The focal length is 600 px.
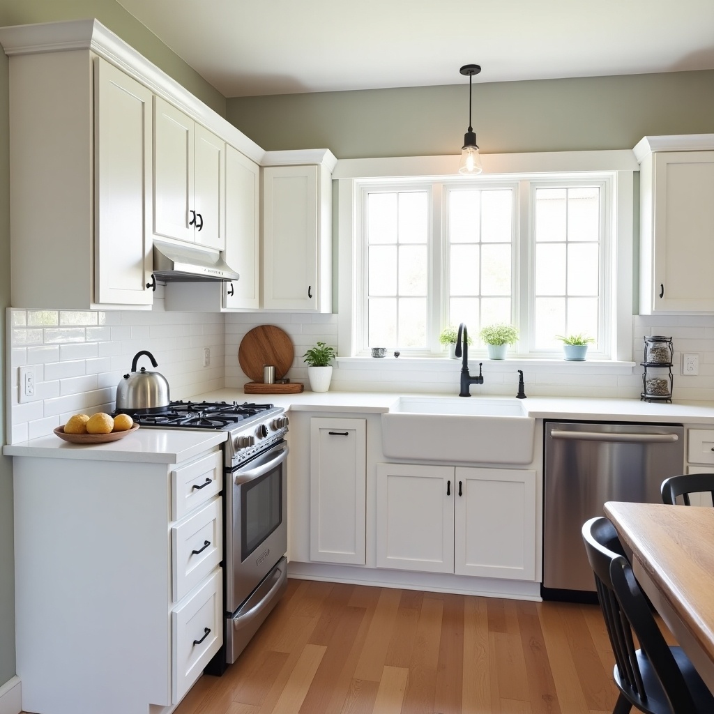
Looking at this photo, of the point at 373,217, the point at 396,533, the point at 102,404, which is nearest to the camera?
the point at 102,404

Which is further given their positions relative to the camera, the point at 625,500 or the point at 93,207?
the point at 625,500

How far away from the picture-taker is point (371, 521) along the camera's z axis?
311cm

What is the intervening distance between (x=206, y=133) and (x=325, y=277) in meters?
1.11

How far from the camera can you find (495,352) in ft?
11.7

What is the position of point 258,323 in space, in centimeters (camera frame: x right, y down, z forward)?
(-63, -21, 384)

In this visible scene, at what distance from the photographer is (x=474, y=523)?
2.98m

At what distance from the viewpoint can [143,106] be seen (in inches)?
90.9

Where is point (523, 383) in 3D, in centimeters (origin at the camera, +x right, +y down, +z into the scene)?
(98, 16, 352)

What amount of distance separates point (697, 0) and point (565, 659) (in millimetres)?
2888

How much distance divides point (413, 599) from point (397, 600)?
88 millimetres

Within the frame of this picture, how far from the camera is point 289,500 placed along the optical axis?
3166 millimetres

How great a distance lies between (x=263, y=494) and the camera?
273 cm

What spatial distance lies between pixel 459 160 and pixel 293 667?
2.73m

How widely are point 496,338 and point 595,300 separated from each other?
26.3 inches

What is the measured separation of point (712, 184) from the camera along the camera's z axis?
3.11 m

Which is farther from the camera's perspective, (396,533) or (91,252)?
(396,533)

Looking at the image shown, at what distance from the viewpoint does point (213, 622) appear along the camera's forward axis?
229 centimetres

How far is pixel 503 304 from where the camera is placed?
3.71m

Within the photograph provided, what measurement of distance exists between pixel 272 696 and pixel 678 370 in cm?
272

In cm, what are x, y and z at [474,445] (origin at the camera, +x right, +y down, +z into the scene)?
(57, 43, 292)

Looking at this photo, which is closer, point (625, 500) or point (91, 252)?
point (91, 252)

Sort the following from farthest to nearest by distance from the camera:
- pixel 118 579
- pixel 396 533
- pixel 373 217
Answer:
pixel 373 217
pixel 396 533
pixel 118 579
